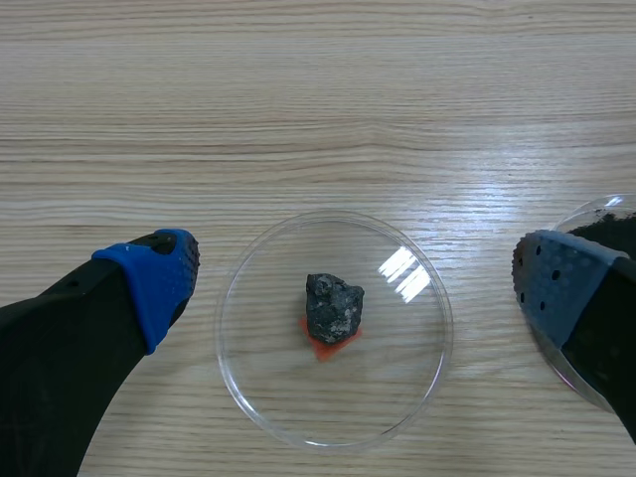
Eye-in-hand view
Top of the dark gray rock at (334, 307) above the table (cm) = 2.3
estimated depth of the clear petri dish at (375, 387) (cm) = 15.6
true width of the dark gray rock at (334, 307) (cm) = 2.2
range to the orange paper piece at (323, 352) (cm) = 16.1
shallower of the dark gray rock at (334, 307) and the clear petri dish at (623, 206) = dark gray rock
